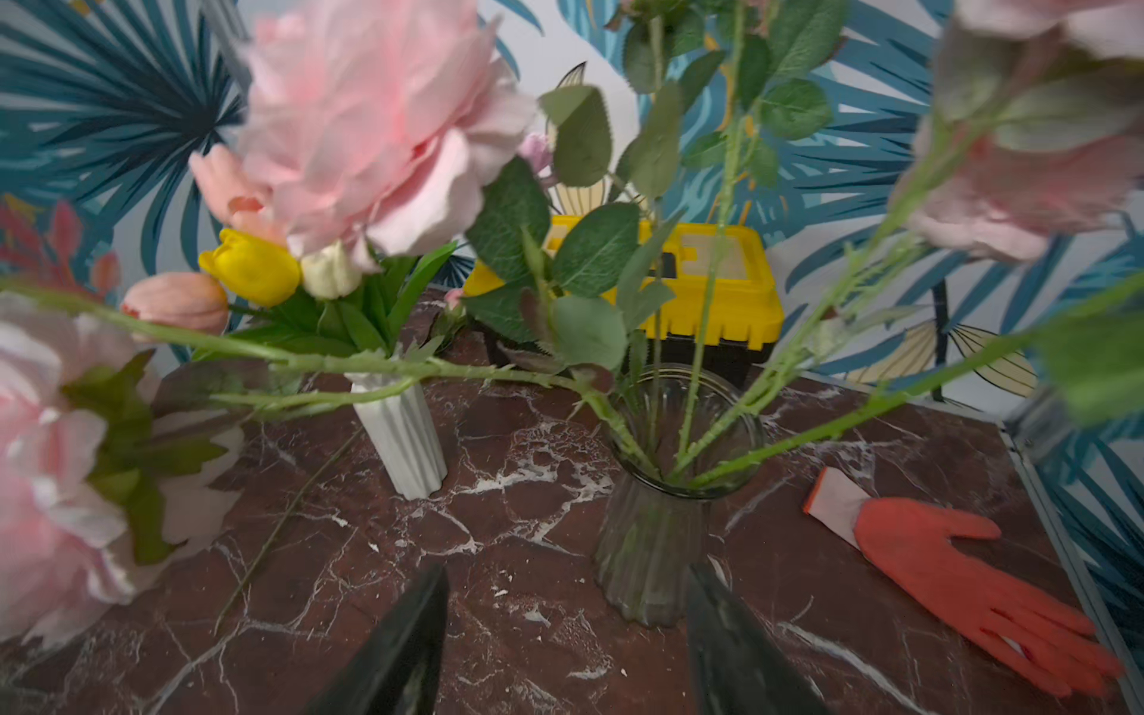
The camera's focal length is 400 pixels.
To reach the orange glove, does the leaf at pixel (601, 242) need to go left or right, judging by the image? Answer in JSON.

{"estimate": "right"}

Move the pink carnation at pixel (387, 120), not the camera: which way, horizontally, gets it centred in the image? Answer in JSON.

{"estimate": "right"}

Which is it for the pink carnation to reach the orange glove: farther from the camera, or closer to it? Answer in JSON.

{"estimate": "farther"}

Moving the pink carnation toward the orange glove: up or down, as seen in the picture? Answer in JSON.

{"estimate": "down"}

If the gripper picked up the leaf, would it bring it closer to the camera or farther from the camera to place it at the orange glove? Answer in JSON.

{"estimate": "farther"}

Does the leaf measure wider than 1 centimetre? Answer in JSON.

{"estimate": true}

